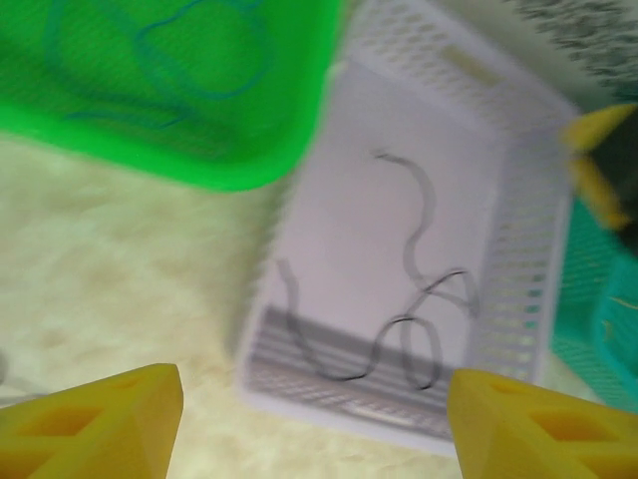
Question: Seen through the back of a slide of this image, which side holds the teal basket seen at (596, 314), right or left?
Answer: Left

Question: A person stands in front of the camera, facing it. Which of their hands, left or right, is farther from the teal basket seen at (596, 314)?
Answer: Right

